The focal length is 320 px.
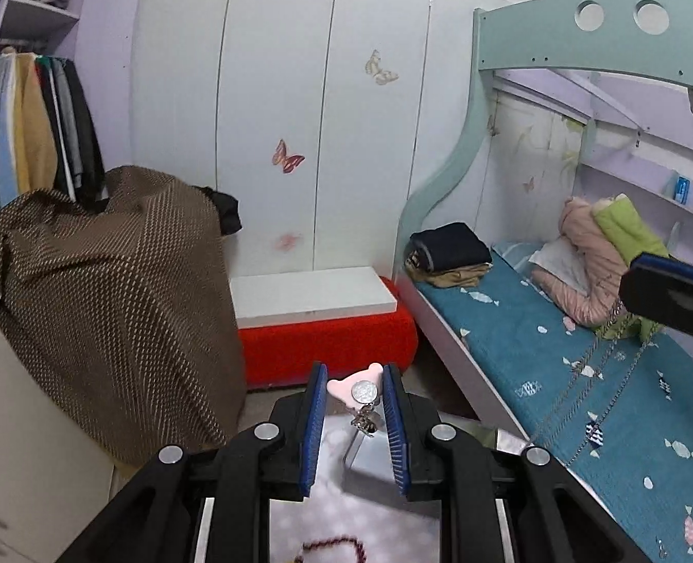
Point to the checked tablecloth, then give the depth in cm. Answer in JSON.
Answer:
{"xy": [302, 517], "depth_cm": 25.3}

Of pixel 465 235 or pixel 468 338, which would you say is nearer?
pixel 468 338

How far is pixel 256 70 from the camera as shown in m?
0.936

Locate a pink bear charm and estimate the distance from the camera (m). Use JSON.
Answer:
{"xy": [357, 389], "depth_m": 0.122}

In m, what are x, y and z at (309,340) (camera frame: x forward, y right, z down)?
(1.127, -0.134, 0.212)

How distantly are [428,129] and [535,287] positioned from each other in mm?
854

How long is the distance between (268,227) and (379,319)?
0.577 m

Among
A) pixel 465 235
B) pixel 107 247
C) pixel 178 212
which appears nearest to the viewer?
pixel 107 247

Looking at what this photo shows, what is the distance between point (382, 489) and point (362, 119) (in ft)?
3.960

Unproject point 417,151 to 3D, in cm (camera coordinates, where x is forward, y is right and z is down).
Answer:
(123.5, 29.8, -55.4)

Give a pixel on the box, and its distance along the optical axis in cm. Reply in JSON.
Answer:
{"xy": [369, 463], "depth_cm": 25.3}

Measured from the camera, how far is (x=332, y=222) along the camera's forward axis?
1.312 m

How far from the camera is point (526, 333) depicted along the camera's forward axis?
0.982m

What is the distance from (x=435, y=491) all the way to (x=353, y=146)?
4.119 ft

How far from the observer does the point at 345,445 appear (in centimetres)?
33.8

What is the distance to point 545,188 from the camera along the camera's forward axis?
4.768 ft

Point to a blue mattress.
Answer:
[586, 399]

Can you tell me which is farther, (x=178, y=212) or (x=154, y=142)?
(x=154, y=142)

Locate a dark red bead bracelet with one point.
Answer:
[333,561]

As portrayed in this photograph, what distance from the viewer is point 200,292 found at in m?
0.712

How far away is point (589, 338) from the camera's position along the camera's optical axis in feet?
3.138

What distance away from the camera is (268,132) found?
42.06 inches
